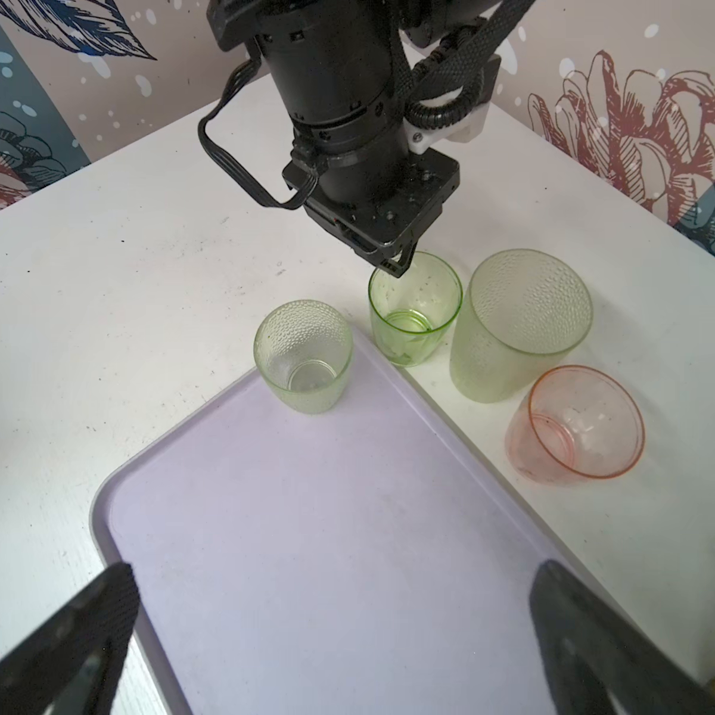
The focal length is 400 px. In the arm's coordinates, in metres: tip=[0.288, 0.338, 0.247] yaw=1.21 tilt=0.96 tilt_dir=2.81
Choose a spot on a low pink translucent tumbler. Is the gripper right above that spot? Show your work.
Low pink translucent tumbler: at (577, 433)
Where the gripper would land: (346, 582)
Error right in the image ≈ 0.192 m
Error up in the image ≈ 0.098 m
Image right, in the arm's axes = (cos(yaw), sin(yaw)) = (cos(1.21), sin(1.21)) = (0.353, 0.936)
Image up, in the arm's axes = (-sin(yaw), cos(yaw)) = (-0.936, 0.353)
Move = error right × image right + error up × image up = 0.192 × (0.353, 0.936) + 0.098 × (-0.936, 0.353) = (-0.024, 0.214) m
Goal = tip + move = (0.288, 0.338) + (-0.024, 0.214) = (0.264, 0.552) m
Distance to move = √((-0.024)² + 0.214²) = 0.215 m
Lined up (within 0.02 m)? 0.215 ≥ 0.02, so no
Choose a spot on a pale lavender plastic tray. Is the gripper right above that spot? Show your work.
Pale lavender plastic tray: at (334, 555)
Where the gripper would land: (346, 582)
Error right in the image ≈ -0.009 m
Error up in the image ≈ 0.017 m
Image right, in the arm's axes = (cos(yaw), sin(yaw)) = (cos(1.21), sin(1.21)) = (0.353, 0.936)
Image up, in the arm's axes = (-sin(yaw), cos(yaw)) = (-0.936, 0.353)
Move = error right × image right + error up × image up = -0.009 × (0.353, 0.936) + 0.017 × (-0.936, 0.353) = (-0.019, -0.002) m
Goal = tip + move = (0.288, 0.338) + (-0.019, -0.002) = (0.269, 0.336) m
Distance to move = √((-0.019)² + (-0.002)²) = 0.019 m
Lined up (within 0.02 m)? 0.019 < 0.02, so yes
